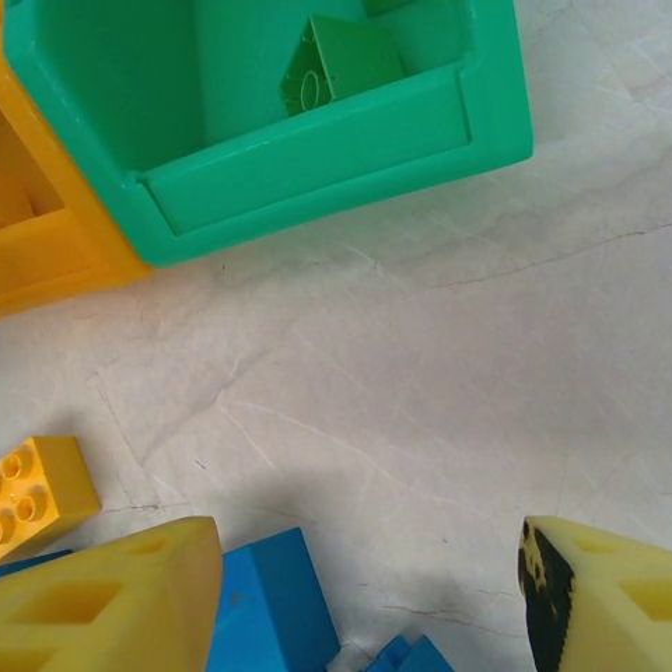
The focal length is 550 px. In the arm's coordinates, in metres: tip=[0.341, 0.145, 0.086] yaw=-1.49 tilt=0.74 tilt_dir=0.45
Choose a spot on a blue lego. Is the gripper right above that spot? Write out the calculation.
Blue lego: at (269, 604)
Going straight down, the gripper lands at: (446, 509)
Gap right in the picture ≈ -0.042 m
Gap up in the picture ≈ -0.023 m
Picture right, in the arm's axes = (cos(yaw), sin(yaw)) = (cos(-1.49), sin(-1.49)) = (0.081, -0.997)
Picture up, in the arm's axes = (-sin(yaw), cos(yaw)) = (0.997, 0.081)
Move = gap right * picture right + gap up * picture up = -0.042 * (0.081, -0.997) + (-0.023) * (0.997, 0.081) = (-0.026, 0.040) m
Goal = tip + move = (0.341, 0.145) + (-0.026, 0.040) = (0.315, 0.185) m
Distance to move = sqrt((-0.026)^2 + 0.040^2) = 0.048 m
Lined up (within 0.02 m)? 0.048 >= 0.02, so no
